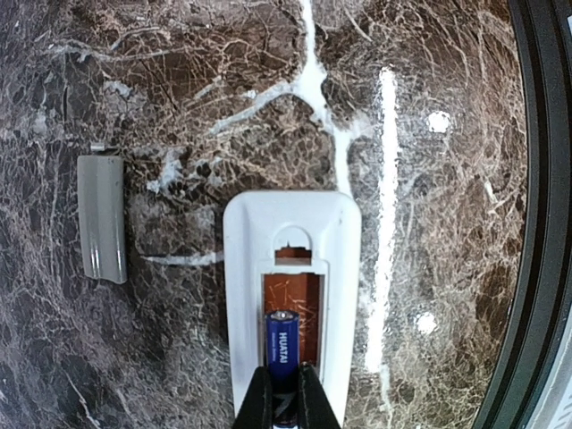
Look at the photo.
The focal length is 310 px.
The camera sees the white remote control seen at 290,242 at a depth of 4.0 in.
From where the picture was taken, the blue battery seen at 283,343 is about 3.3 in away.
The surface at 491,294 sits 4.8 in from the camera.
